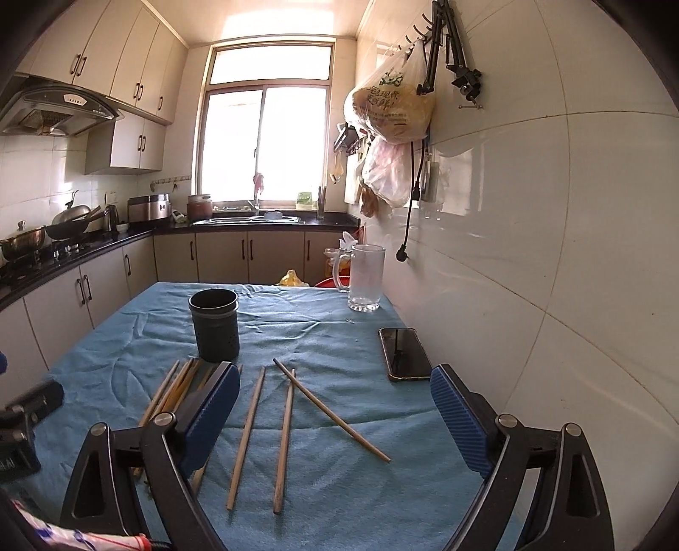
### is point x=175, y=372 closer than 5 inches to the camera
no

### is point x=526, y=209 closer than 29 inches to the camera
yes

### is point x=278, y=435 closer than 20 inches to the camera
yes

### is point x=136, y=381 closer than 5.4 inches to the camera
no

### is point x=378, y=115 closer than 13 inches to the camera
no

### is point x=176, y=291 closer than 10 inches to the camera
no

